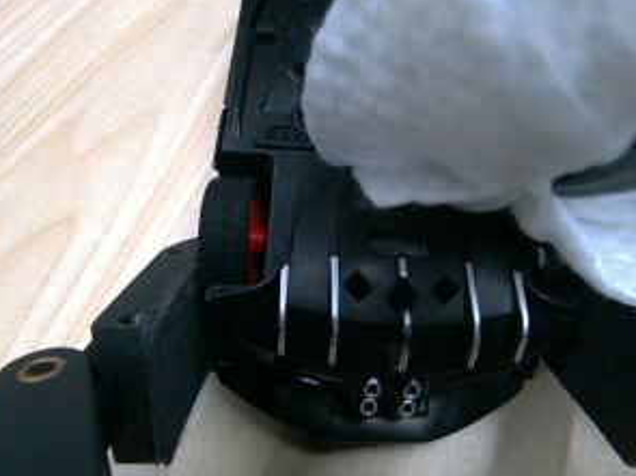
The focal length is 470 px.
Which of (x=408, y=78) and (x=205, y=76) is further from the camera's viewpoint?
(x=205, y=76)

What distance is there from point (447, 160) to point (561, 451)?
0.227 feet

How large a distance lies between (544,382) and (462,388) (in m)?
0.03

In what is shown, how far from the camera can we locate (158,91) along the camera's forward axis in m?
0.15

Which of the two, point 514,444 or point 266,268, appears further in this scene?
point 514,444

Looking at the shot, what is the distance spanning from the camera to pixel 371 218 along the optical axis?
0.242ft

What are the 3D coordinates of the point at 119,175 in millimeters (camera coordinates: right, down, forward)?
(-56, -18, 134)

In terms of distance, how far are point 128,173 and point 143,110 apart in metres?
0.02

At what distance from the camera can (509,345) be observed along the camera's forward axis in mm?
70

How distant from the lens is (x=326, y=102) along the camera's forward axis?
0.06 m

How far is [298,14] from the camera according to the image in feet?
0.32

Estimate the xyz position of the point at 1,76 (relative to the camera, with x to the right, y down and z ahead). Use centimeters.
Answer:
(-10.5, -5.4, 15.7)

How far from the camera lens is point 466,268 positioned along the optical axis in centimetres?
7.0

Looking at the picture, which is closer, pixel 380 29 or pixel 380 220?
pixel 380 29

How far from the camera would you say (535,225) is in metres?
0.07

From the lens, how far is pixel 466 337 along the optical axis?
0.07 meters

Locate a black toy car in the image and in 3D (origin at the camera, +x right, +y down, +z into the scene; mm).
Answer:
(384, 300), at (10, 9, 69)

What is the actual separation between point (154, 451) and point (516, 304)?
5.5 centimetres
